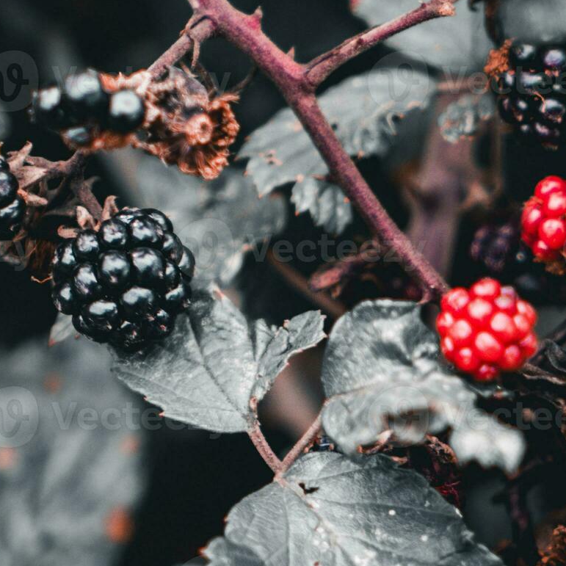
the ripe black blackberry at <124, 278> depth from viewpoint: 4.7in.
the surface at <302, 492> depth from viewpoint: 5.1in.
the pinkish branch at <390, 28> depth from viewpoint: 4.9in.
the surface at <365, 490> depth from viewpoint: 5.1in.
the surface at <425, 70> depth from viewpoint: 6.5in.
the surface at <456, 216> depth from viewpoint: 6.7in.
